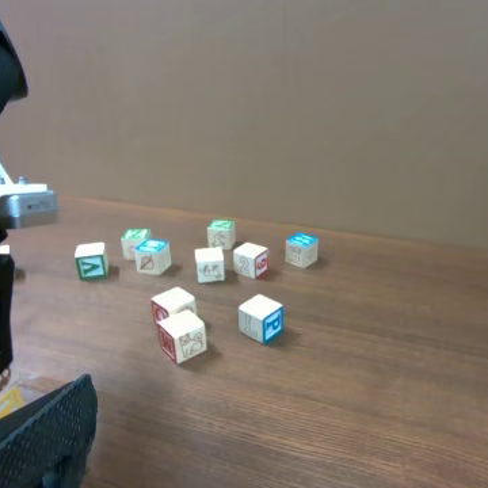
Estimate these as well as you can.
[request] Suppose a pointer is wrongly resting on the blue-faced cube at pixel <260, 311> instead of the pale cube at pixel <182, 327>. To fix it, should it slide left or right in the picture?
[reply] left
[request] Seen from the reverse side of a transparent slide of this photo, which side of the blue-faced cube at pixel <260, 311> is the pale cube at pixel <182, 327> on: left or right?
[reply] right
